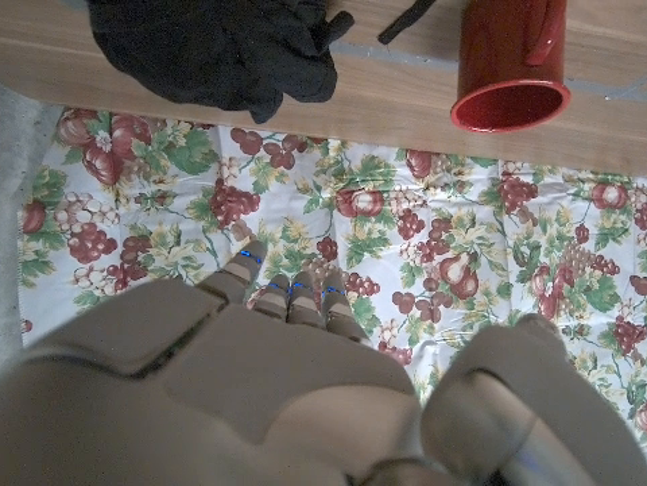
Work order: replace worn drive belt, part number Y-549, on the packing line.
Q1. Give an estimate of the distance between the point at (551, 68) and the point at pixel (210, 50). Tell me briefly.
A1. It comes to 9.2 inches.

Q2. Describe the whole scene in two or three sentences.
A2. A robot hand with grey-brown fingers reaches over a cloth printed with fruit and green leaves. Beyond the cloth is a wooden surface with a bunched-up piece of black fabric and a red mug lying on its side.

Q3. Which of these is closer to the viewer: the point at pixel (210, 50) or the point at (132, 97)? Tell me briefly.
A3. That would be the point at pixel (210, 50).

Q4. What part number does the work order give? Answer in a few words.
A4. Y-549

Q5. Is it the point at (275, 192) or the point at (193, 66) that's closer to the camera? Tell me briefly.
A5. The point at (193, 66), it seems.

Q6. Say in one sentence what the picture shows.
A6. The picture shows a robot hand above a fruit-patterned cloth, with a black bundle of fabric and a red mug on the wooden surface beyond it.

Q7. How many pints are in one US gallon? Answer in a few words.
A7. Eight pints

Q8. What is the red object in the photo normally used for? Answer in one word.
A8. Drinking

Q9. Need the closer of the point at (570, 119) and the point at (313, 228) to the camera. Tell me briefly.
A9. That's the point at (570, 119).

